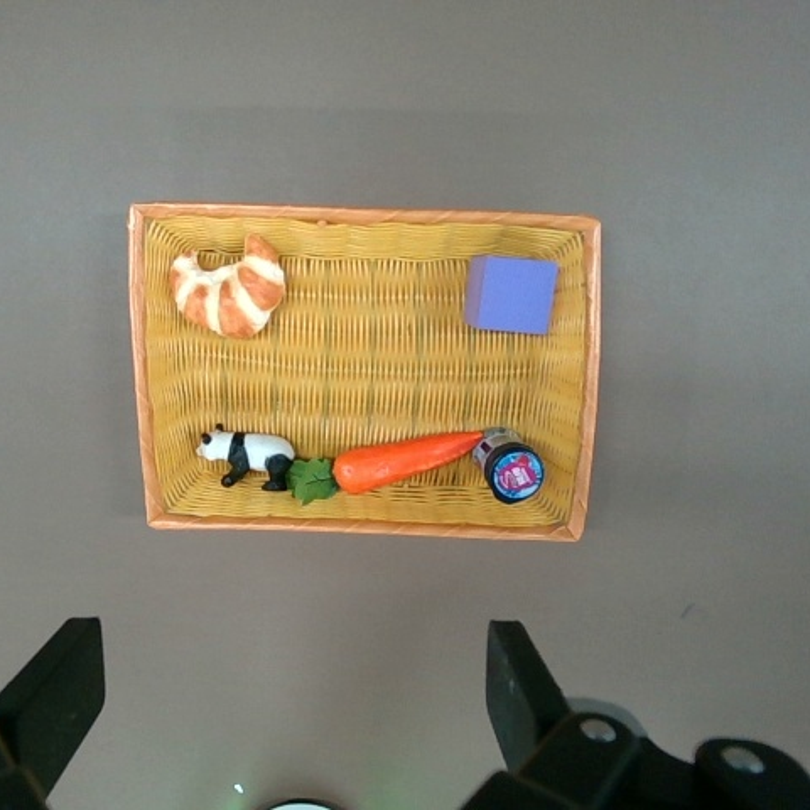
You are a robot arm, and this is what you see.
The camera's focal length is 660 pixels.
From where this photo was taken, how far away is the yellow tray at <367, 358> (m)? About 0.620m.
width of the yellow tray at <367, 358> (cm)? About 27.8cm.
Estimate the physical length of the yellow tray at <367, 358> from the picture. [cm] About 39.5cm.
